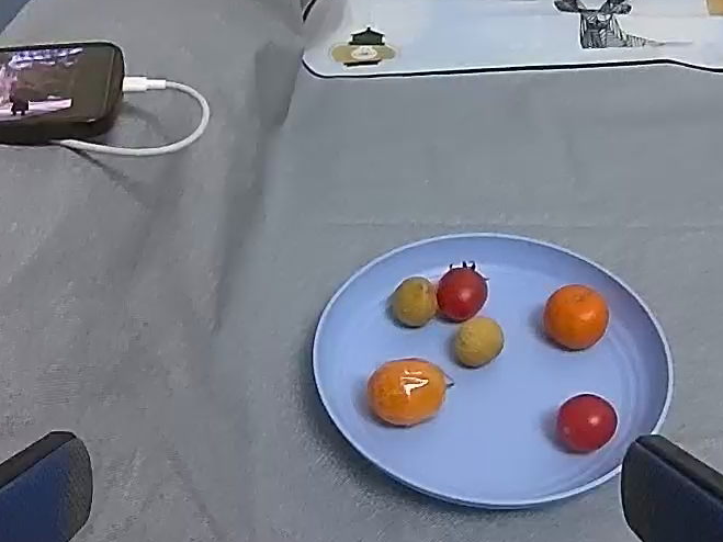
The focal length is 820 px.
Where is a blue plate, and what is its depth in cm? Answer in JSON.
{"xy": [496, 477], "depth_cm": 40.6}
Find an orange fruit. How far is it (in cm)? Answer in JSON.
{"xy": [575, 315], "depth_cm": 46.2}
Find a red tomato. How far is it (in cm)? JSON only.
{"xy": [586, 422], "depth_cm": 40.8}
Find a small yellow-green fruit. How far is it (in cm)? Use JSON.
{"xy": [479, 342], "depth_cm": 45.6}
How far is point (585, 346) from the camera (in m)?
0.465
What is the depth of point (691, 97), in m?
0.680
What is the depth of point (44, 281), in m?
0.332
